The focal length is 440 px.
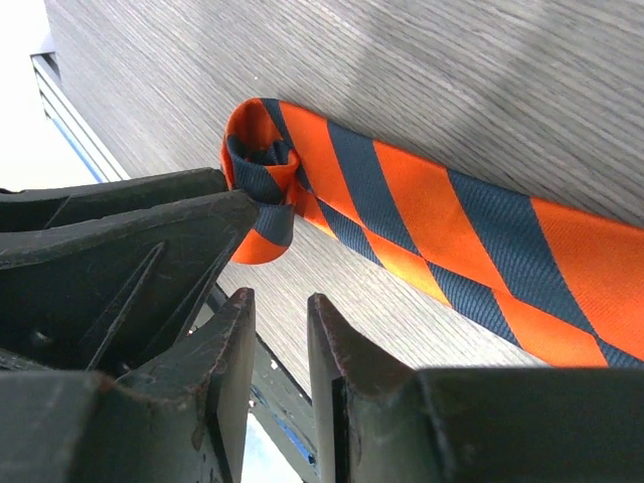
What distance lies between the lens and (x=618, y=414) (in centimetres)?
3.3

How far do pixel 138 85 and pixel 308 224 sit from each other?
0.175 meters

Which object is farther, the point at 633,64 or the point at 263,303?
the point at 263,303

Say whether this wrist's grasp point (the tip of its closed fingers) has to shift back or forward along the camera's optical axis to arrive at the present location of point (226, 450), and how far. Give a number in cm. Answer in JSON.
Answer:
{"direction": "back", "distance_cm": 6.3}

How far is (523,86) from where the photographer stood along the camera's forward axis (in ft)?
0.391

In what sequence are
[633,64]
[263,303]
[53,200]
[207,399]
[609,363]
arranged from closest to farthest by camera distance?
[207,399], [633,64], [609,363], [53,200], [263,303]

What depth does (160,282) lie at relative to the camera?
5.67 inches

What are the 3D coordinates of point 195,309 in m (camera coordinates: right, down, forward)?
(-0.045, 0.024, 0.151)

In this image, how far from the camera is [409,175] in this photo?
0.478ft

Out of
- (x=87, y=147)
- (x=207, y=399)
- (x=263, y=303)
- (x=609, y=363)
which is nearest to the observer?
(x=207, y=399)

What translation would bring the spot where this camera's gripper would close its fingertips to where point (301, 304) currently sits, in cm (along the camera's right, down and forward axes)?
(0.2, 1.6, 10.2)

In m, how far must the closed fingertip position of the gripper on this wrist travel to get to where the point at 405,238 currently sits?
0.049

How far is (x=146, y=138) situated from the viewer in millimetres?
319

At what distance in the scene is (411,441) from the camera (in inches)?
1.68

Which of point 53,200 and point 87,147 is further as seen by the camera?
point 87,147

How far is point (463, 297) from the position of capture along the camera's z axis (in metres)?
0.155

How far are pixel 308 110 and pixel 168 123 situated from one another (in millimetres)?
142

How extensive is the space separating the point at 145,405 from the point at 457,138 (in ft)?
0.407

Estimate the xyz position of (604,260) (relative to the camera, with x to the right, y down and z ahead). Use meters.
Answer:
(0.069, 0.005, 0.112)

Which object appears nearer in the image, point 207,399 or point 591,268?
point 207,399

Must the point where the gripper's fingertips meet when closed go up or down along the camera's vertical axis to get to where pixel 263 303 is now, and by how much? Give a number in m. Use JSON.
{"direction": "down", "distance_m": 0.021}

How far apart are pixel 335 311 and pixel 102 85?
0.326m

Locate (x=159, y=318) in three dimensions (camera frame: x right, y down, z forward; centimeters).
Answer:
(-5.7, 2.7, 14.8)

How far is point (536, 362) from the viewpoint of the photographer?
152mm

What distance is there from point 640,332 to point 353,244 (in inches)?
4.05

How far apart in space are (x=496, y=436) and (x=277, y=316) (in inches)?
10.01

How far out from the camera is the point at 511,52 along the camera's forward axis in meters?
0.118
